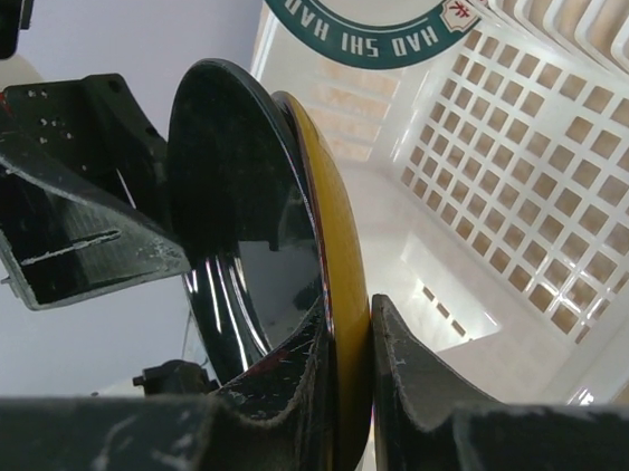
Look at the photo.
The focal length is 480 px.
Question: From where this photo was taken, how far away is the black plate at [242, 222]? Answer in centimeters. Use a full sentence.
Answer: In camera coordinates, the black plate at [242, 222] has a depth of 21.6 cm.

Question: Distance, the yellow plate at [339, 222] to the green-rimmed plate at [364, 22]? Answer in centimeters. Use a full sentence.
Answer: distance from the yellow plate at [339, 222] to the green-rimmed plate at [364, 22] is roughly 25.5 cm

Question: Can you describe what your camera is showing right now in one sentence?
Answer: Black gripper fingers are at a dark, glossy plate and a yellow one seen nearly edge-on, with a white plastic rack with square holes and a white plate with a green lettered rim behind them.

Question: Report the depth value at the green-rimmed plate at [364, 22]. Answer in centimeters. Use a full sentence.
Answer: From where the picture was taken, the green-rimmed plate at [364, 22] is about 33.1 cm away.

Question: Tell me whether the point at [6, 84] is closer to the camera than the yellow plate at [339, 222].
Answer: nope

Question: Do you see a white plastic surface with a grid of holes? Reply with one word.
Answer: Yes

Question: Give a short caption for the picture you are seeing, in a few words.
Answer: Gripper with plates over a white rack

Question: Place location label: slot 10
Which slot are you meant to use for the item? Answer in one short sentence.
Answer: The item should go in slot 10.

